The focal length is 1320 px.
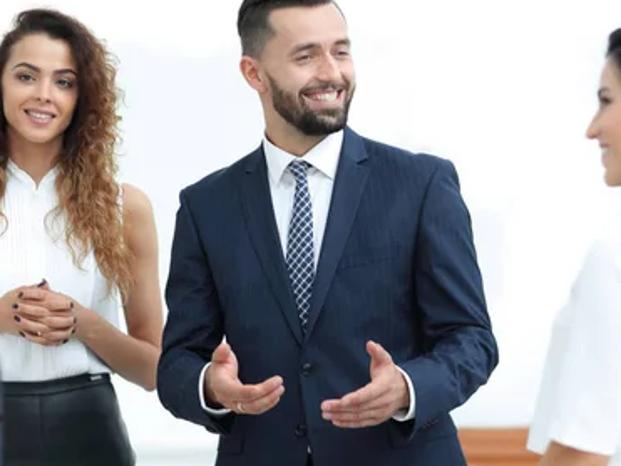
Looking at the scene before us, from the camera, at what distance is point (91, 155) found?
325 cm

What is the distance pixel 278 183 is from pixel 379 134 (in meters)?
2.05

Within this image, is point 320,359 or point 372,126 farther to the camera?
point 372,126

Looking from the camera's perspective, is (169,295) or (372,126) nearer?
(169,295)

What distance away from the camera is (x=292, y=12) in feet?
9.09

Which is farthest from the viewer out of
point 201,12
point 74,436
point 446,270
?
point 201,12

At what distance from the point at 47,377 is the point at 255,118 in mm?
1858

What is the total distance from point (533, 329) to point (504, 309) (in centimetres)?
13

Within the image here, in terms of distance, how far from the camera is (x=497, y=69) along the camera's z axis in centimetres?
482

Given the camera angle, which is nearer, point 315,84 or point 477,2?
point 315,84

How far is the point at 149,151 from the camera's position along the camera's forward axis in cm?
468

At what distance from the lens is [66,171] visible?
3.25 meters

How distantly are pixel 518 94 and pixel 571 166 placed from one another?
0.33m

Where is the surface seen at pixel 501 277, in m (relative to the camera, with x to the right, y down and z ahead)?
(0.71, 0.16, 4.88)

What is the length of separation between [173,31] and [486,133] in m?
1.19

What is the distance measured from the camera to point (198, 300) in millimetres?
2721

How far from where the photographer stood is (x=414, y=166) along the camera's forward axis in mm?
2688

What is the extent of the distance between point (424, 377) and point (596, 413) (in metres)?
0.53

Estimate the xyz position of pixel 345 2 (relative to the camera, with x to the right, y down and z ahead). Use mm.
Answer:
(126, -827, 4728)

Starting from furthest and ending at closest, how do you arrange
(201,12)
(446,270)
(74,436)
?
(201,12), (74,436), (446,270)

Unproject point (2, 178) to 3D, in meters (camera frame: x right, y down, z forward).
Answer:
(-0.75, -0.13, 3.21)

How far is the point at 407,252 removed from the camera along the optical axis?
2.61 metres

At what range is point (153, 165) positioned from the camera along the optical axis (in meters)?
4.69
